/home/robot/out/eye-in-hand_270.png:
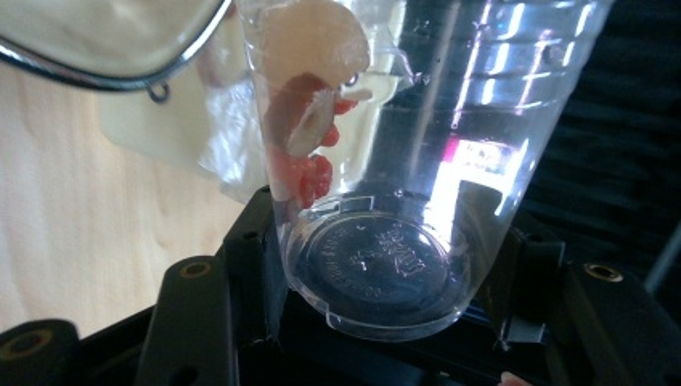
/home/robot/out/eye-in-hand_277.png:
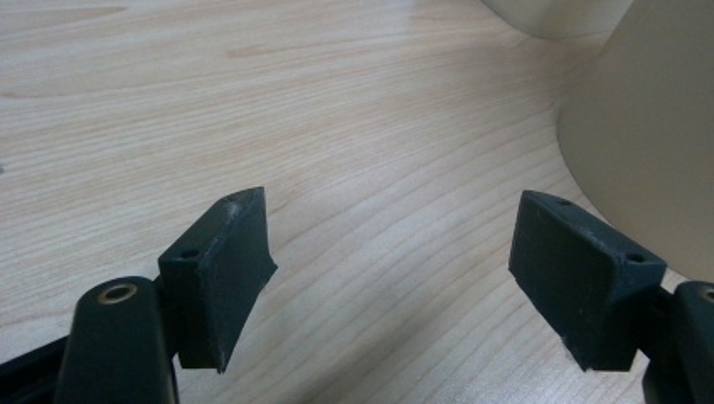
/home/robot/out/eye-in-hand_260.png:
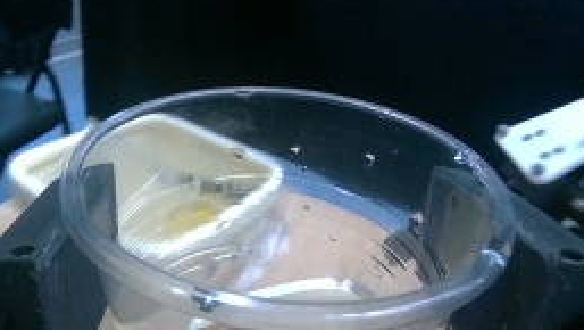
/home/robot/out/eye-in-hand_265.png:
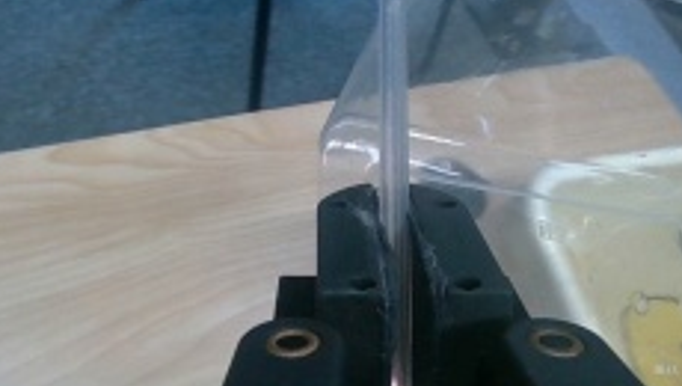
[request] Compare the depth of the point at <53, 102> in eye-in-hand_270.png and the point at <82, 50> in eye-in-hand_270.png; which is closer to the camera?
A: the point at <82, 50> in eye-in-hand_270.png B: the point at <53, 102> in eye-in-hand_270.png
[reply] A
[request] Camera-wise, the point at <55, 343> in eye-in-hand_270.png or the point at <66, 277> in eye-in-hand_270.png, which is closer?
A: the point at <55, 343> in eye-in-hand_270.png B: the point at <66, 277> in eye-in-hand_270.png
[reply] A
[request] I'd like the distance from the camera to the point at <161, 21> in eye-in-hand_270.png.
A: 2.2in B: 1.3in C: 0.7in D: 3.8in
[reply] D
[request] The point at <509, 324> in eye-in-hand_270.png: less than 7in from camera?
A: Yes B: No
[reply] A
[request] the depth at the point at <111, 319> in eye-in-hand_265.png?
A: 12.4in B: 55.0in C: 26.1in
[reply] A
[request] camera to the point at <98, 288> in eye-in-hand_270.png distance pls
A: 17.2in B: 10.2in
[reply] B
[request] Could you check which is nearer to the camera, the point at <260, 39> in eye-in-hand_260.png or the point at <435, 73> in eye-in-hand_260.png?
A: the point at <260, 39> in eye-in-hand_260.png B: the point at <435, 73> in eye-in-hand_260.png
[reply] B
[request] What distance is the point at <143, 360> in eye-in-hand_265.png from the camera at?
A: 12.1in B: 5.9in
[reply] A
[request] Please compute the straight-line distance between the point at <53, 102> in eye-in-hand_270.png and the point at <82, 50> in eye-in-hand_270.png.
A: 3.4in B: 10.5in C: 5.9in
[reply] C
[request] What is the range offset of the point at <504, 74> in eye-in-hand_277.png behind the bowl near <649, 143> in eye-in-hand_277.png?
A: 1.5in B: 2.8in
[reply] B
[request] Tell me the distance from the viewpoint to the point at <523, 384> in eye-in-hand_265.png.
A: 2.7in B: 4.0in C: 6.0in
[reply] A
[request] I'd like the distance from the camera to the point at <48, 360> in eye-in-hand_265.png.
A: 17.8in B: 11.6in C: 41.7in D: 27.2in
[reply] B
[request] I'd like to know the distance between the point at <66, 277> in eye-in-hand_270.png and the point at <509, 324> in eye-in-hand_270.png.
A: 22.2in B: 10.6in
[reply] B
